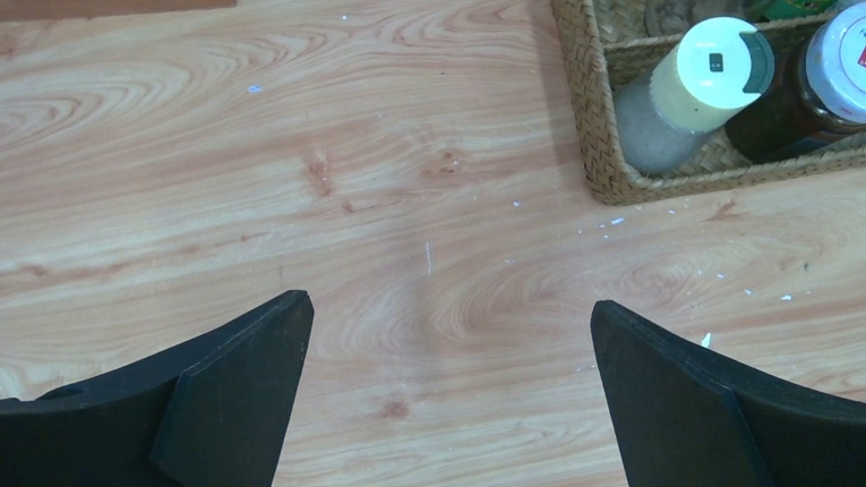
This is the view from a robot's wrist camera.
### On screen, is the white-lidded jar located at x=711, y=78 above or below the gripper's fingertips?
Above.

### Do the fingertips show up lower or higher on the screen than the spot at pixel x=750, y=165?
Lower.

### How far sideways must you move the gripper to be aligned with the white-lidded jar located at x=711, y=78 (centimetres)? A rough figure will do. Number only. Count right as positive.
12

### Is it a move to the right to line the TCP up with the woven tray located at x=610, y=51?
Yes.

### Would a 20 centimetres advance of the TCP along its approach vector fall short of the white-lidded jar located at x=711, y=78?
No.

